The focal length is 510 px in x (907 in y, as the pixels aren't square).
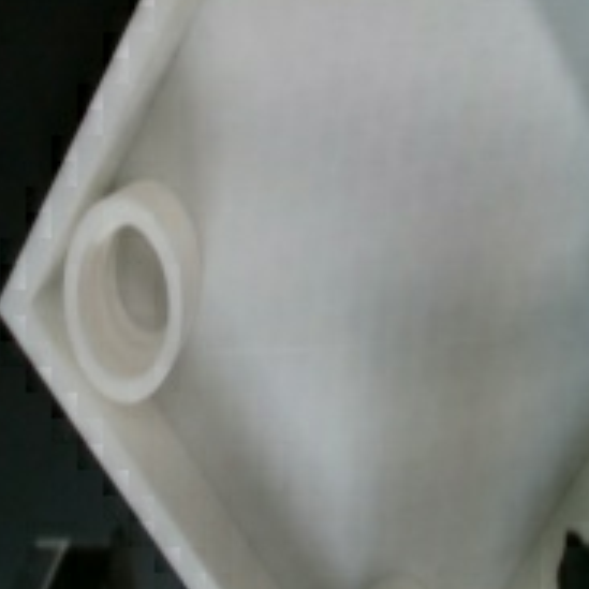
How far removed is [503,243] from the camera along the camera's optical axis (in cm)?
16.6

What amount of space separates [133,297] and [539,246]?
0.14m

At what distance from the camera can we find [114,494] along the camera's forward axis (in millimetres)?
183

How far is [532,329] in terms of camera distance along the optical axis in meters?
0.17

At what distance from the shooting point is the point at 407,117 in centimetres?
16.3

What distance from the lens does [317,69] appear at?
162 millimetres

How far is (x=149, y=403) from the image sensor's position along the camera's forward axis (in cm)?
17.6

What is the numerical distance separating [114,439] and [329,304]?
2.81 inches

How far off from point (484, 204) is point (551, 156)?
0.02m

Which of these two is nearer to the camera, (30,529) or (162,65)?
(162,65)

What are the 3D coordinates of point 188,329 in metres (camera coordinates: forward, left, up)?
(0.160, 0.033, -0.006)

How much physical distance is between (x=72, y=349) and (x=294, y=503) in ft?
0.26

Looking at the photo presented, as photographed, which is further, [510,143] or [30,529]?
[30,529]

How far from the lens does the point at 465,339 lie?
17.1cm

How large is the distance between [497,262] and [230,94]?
0.09 metres

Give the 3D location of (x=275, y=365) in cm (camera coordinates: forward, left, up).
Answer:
(17.4, 0.7, -1.4)

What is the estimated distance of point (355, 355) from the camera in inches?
6.80

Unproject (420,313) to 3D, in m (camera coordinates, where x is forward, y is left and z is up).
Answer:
(0.170, -0.042, -0.004)

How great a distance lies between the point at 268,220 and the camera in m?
0.17

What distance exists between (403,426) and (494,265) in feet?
0.14
